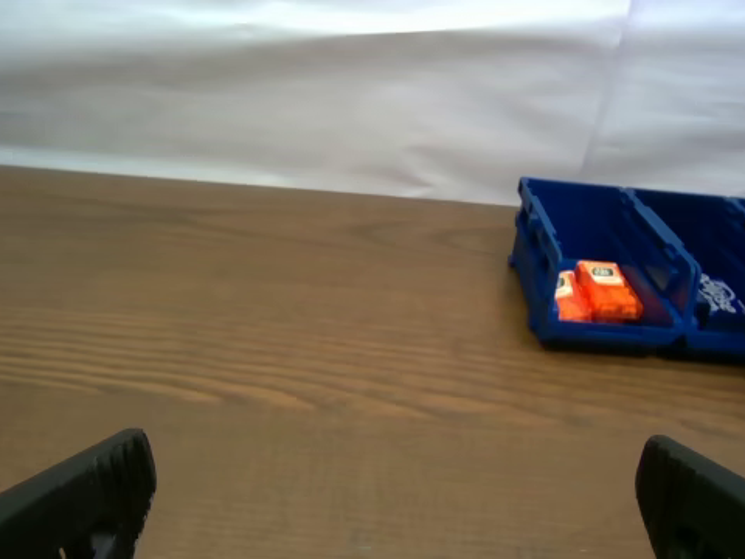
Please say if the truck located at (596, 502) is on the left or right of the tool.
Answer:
I can't tell, because I don't see any truck.
